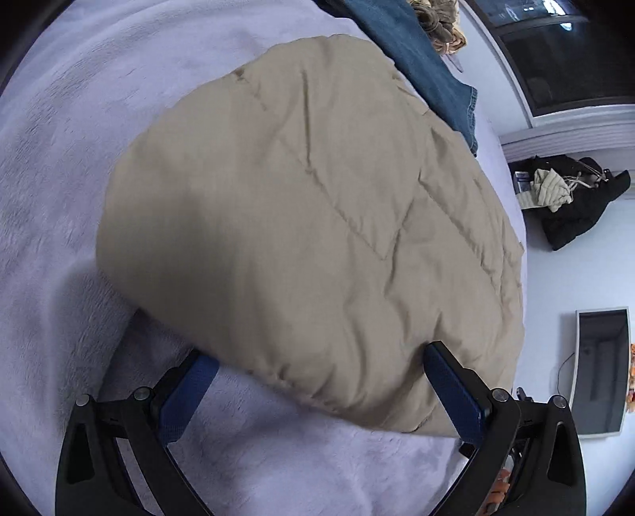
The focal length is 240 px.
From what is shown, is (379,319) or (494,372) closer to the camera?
(379,319)

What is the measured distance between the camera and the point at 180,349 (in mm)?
92

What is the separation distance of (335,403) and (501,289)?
158 millimetres

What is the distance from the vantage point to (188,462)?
2.99 inches

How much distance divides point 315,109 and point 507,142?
1.804 meters

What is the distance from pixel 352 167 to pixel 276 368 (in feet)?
0.280

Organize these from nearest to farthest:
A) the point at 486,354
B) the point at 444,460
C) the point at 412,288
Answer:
the point at 412,288 → the point at 486,354 → the point at 444,460

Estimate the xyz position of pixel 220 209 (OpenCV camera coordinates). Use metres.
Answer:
(-0.027, -0.017, 0.061)

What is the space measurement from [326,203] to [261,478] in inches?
5.64

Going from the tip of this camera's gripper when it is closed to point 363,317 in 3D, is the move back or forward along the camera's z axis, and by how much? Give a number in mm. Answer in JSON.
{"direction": "back", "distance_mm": 41}

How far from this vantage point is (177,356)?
0.298 feet

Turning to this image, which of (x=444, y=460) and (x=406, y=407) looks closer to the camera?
(x=406, y=407)

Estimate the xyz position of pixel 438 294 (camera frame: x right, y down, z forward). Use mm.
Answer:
(58, 12, 110)

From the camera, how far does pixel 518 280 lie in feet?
0.615

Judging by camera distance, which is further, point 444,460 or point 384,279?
point 444,460

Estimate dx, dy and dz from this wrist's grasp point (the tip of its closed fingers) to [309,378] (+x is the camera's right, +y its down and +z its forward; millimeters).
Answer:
(-3, 1, -54)

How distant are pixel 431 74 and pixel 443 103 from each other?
0.062m

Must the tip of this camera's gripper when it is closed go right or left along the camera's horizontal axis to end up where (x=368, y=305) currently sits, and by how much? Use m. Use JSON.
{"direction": "right", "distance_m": 0.019}

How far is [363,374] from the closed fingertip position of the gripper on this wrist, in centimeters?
4.9

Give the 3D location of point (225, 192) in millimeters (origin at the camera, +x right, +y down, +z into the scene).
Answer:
(-26, -22, 62)

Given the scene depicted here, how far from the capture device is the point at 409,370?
0.098m

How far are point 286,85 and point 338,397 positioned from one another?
12.6cm

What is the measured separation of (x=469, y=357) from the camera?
117mm

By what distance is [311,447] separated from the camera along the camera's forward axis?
0.117 metres

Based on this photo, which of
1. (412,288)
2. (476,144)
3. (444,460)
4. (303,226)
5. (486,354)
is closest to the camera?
(303,226)

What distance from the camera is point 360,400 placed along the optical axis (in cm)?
8.6

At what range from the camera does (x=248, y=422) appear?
0.322 feet
